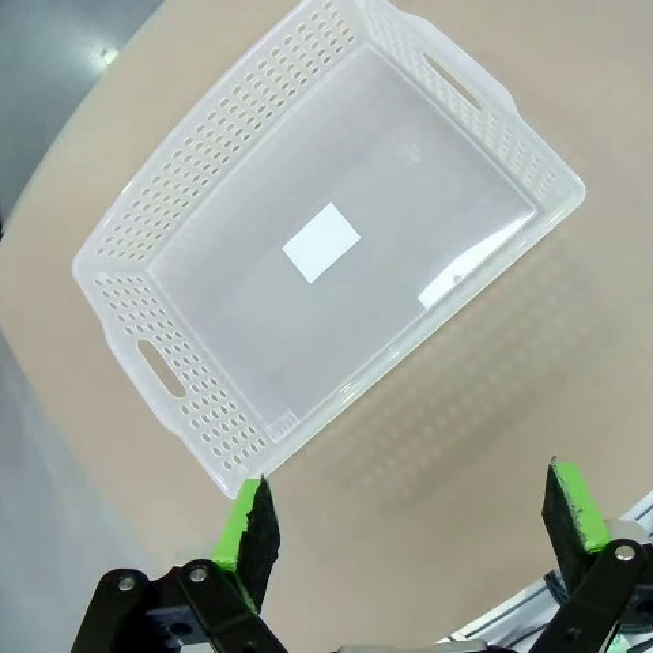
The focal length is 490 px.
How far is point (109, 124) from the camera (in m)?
0.37
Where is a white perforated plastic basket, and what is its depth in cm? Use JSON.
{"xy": [354, 182], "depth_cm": 34.0}
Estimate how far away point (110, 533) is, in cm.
123.5
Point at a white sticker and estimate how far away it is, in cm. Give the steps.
Pixel: (327, 237)
Edges: (295, 265), (346, 219)
Size in the image = √((346 - 295)² + (265 - 219)²) = 69 px
Real size ≈ 4.9 cm
Distance from the camera = focal length · real size / size in the image = 490 · 4.9 / 69 = 34.8 cm
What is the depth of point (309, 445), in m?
0.36
